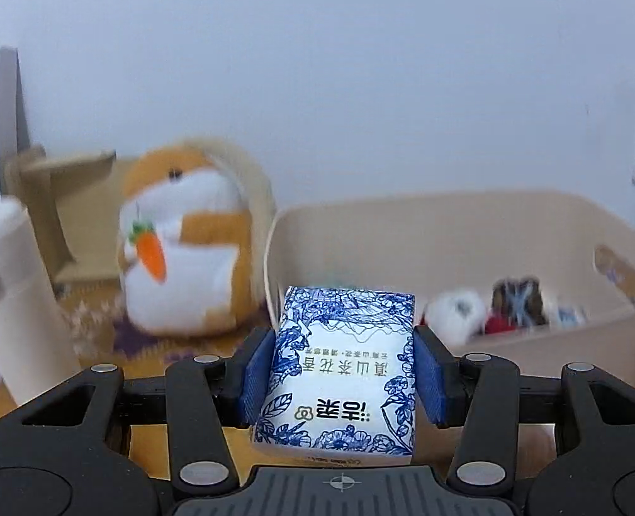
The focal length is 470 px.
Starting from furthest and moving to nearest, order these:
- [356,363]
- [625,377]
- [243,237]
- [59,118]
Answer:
[59,118]
[243,237]
[625,377]
[356,363]

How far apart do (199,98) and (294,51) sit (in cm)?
11.8

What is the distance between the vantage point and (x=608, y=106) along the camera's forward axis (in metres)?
0.482

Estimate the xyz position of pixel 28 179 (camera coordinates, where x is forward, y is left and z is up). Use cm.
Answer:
(47.1, 34.0, 8.5)

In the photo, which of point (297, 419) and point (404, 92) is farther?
point (404, 92)

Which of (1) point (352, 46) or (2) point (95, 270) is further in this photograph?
(2) point (95, 270)

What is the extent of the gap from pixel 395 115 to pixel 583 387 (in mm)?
459

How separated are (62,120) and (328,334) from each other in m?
0.518

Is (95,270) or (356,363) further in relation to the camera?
(95,270)

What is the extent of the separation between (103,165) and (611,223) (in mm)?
521

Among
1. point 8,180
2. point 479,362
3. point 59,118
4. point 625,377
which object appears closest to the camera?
point 479,362

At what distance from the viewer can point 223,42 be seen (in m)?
0.465

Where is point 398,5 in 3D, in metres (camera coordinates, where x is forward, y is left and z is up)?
(0.443, -0.083, 0.267)

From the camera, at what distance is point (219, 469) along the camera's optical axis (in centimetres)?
6.5

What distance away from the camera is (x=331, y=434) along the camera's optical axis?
12.1 cm

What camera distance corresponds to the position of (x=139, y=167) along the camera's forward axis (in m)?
0.392

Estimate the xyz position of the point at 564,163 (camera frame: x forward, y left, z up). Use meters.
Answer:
(0.520, -0.307, 0.115)

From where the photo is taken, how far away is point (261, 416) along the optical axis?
0.126m

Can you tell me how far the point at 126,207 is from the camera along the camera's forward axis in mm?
383

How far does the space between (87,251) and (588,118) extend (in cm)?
64.6

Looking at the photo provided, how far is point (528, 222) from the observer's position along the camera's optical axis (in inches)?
16.80

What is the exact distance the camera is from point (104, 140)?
0.516m

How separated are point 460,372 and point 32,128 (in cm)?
59.5
